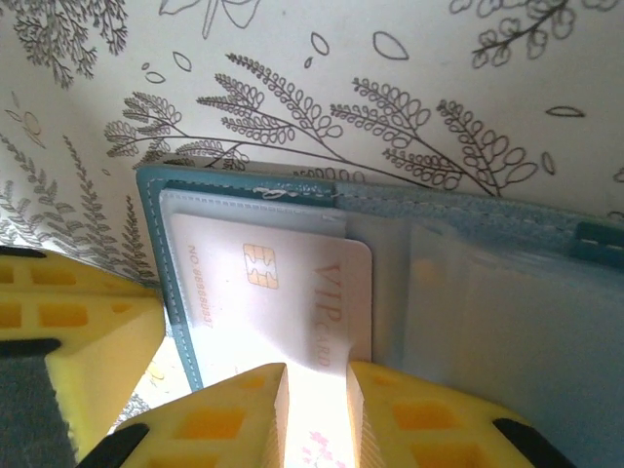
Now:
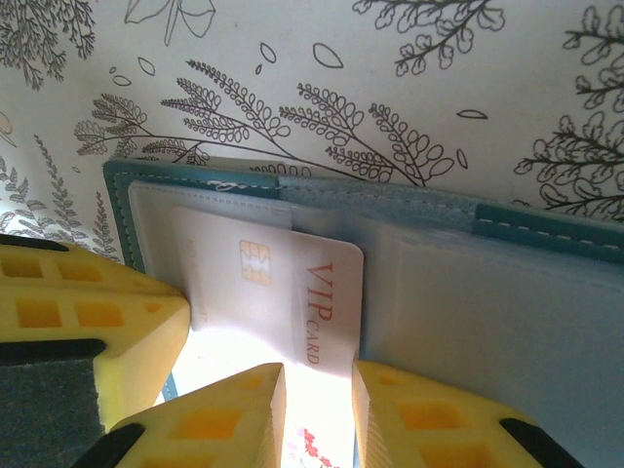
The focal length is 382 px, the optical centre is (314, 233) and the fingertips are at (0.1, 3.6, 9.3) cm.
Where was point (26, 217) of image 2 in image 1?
[55, 220]
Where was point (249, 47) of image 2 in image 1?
[297, 37]
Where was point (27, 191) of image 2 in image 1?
[56, 194]
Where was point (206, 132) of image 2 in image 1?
[246, 132]
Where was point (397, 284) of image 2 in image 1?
[465, 305]
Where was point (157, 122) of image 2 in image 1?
[192, 122]
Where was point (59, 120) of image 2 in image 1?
[89, 120]
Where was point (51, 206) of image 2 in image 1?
[79, 209]
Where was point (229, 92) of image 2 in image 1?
[274, 88]
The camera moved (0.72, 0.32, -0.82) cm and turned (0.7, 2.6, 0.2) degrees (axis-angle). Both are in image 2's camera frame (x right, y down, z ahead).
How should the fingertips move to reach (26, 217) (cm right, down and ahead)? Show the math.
In image 1: (55, 220)
Lens distortion: small
Corrected for the turn = (55, 220) rotated by (-0.7, -2.6, -0.2) degrees = (29, 225)
Disparity in y = 225 - 217 = 8 px, too small to triangulate
Depth by eye ≈ 14.5 cm
Right of the camera ≈ -11.1 cm
Down from the camera ≈ -0.6 cm
From the fingertips = (right, down, depth) - fingertips = (-11.1, -0.6, 14.5) - (0.1, 3.6, 9.3) = (-11.2, -4.2, 5.2) cm
Between the fingers? no
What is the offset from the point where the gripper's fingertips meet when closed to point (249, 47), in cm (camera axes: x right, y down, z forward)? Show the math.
In image 1: (297, 37)
Lens distortion: small
Corrected for the turn = (297, 37) rotated by (-0.7, -2.6, -0.2) degrees = (279, 42)
Disparity in x = 279 - 249 = 30 px
Pixels from centre = 279 - 314 = -35 px
Depth = (focal length × move right - pixels from centre × move ahead) / disparity = (382 × 0.72 - (-35) × (-0.82)) / 30 = (275.04 - 28.7) / 30 = 246.34 / 30 = 8.2 cm
Right of the camera = (x - centre x) × depth / focal length = (249 - 314) × 8.2 / 382 = -1.4 cm
Down from the camera = (y - centre y) × depth / focal length = (47 - 233) × 8.2 / 382 = -4.0 cm
From the fingertips = (right, down, depth) - fingertips = (-1.4, -4.0, 8.2) - (0.1, 3.6, 9.3) = (-1.5, -7.6, -1.1) cm
Between the fingers? no
